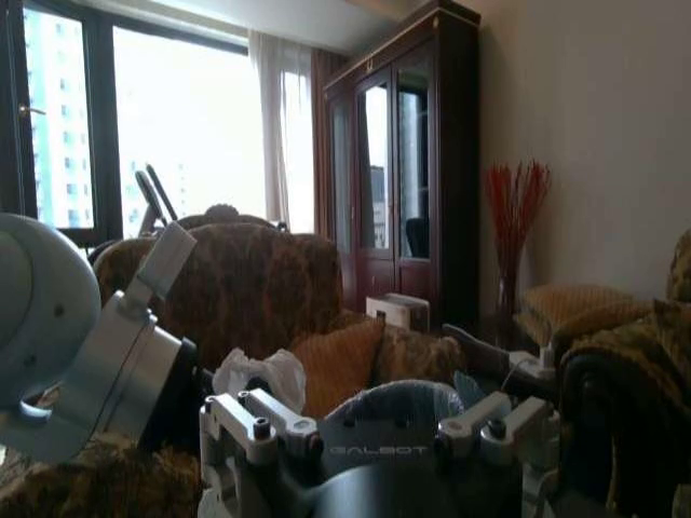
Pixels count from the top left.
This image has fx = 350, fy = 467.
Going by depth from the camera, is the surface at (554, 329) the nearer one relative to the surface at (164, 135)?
yes
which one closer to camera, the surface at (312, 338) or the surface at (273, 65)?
the surface at (312, 338)
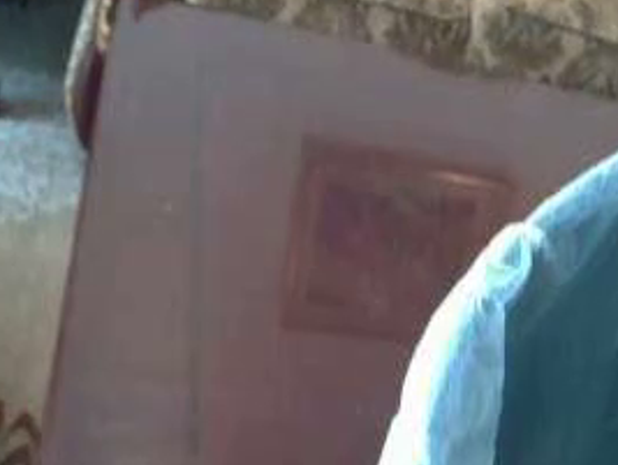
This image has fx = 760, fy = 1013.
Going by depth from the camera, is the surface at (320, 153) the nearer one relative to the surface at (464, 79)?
yes
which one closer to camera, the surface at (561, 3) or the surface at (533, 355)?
the surface at (533, 355)
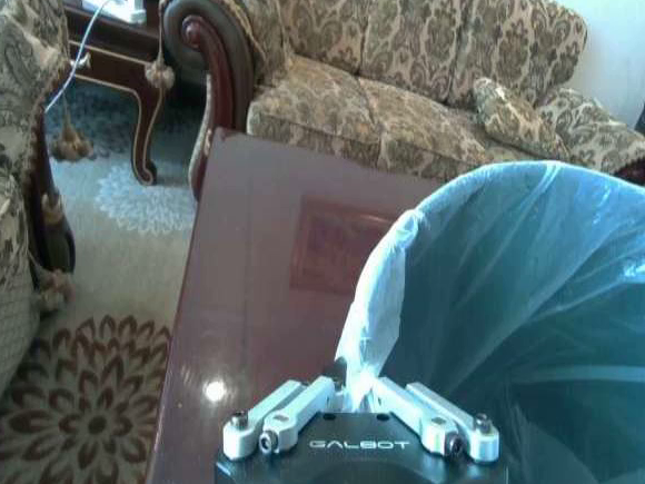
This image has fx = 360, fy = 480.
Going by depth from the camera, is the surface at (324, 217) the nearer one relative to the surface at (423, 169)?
yes
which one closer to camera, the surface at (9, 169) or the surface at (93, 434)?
the surface at (9, 169)
